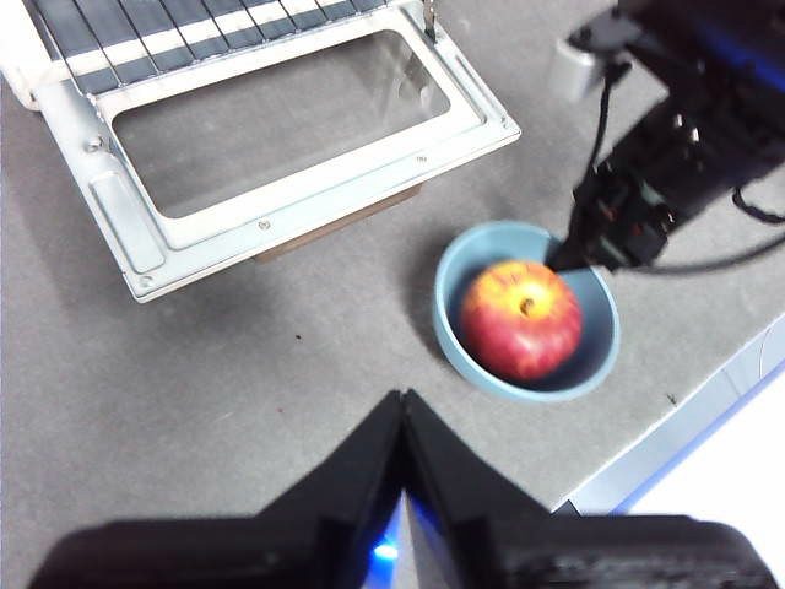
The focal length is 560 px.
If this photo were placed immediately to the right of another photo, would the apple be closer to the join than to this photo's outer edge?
No
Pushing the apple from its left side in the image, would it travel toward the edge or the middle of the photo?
The edge
